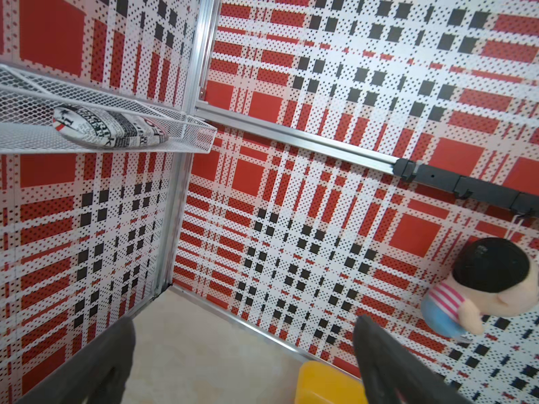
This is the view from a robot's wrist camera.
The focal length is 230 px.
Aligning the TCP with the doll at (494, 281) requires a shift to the right.
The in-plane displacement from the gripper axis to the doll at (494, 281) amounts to 371 millimetres right and 163 millimetres down.
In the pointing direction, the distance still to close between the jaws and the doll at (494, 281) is 184 millimetres.
